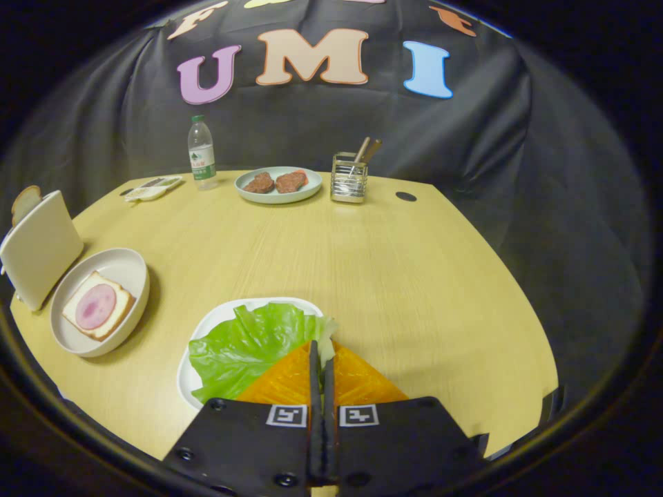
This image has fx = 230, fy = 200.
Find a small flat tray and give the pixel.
(153, 188)
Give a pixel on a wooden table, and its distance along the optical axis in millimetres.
(320, 255), 332 millimetres
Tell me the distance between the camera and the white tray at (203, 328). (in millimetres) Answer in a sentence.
It's roughly 195 millimetres from the lens.
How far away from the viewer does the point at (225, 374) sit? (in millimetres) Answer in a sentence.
I'd say 134 millimetres.
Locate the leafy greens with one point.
(244, 345)
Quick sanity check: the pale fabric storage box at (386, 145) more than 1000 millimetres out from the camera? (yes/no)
I don't see a pale fabric storage box.
